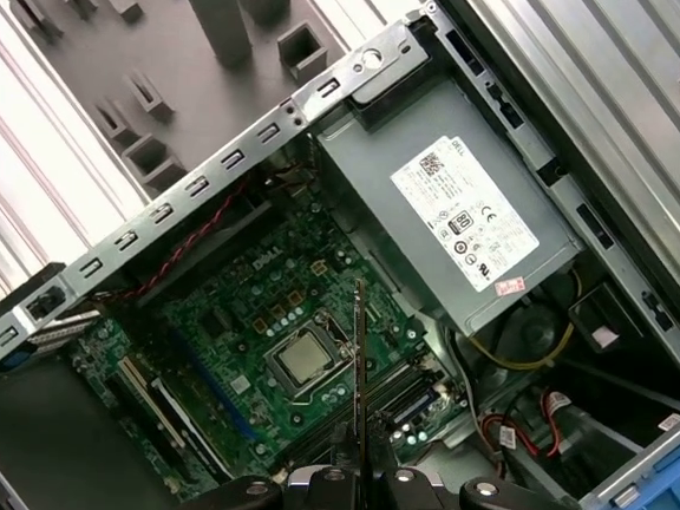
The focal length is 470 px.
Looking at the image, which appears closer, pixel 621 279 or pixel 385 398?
pixel 621 279

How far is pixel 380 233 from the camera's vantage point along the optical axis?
271 millimetres

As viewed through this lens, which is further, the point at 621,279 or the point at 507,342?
the point at 507,342

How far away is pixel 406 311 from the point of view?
398 millimetres

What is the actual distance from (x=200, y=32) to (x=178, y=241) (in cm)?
24.2

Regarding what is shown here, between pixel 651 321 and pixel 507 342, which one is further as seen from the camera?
pixel 507 342

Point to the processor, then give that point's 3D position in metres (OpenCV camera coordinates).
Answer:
(305,365), at (-0.028, 0.090, 0.380)

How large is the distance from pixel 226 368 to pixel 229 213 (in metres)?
0.185

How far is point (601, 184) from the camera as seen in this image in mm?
237

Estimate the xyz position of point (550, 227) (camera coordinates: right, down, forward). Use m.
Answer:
(0.112, -0.015, 0.250)

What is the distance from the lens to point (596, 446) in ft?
1.065

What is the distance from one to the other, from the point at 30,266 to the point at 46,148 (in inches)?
4.02

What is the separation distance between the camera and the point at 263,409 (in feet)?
1.257

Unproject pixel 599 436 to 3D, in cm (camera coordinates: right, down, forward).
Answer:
(16.9, 11.8, 30.4)

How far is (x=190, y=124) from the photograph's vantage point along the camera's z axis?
0.395m

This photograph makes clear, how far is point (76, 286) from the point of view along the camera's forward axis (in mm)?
226

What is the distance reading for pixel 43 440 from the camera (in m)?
0.282

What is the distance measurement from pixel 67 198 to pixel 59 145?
4.6 centimetres
